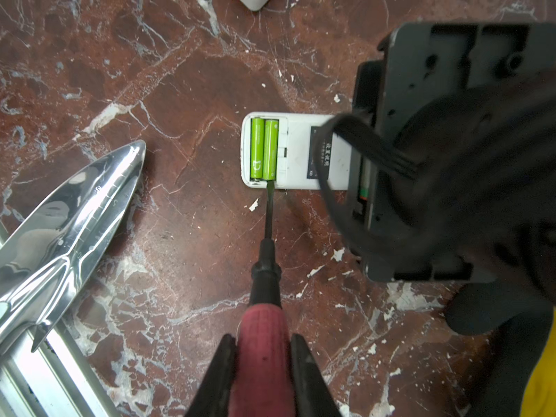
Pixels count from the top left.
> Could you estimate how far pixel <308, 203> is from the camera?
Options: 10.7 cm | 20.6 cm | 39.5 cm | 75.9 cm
20.6 cm
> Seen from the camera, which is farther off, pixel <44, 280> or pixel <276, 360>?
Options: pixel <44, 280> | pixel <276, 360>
pixel <44, 280>
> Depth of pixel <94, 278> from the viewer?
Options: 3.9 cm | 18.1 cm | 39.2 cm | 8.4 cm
18.1 cm
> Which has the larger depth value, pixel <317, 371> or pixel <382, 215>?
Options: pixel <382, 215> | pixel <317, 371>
pixel <382, 215>
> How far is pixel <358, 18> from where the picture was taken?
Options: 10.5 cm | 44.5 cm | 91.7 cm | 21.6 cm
21.6 cm
